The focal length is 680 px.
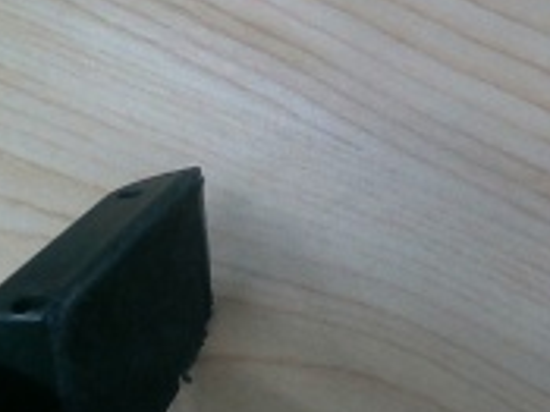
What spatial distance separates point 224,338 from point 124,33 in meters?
0.062

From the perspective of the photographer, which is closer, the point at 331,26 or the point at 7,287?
the point at 7,287

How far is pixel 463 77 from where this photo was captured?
0.380 ft

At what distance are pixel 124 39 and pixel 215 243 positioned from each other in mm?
46

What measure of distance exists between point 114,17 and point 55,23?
0.44 inches

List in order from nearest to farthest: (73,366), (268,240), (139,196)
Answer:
(73,366) → (139,196) → (268,240)

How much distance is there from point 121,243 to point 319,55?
62 mm

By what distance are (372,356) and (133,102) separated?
6.2 cm

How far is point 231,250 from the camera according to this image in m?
0.110

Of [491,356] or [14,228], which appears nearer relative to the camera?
[491,356]

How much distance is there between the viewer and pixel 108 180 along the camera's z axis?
0.392 ft

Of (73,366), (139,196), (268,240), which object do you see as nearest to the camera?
(73,366)

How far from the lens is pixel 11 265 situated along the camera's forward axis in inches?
4.56

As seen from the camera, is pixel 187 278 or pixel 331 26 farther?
pixel 331 26

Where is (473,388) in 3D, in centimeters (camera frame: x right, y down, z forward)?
(2.8, 2.6, 9.3)

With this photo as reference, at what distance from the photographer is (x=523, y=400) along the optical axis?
91mm

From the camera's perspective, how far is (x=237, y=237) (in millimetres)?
111

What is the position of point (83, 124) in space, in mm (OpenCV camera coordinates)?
(-32, -14, 125)

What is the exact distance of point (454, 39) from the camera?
12.0 cm

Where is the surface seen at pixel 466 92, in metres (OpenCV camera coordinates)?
(0.033, -0.020, 0.114)

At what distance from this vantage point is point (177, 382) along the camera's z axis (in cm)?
8.6

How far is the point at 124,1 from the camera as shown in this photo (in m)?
0.136

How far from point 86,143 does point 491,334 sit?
0.074 m
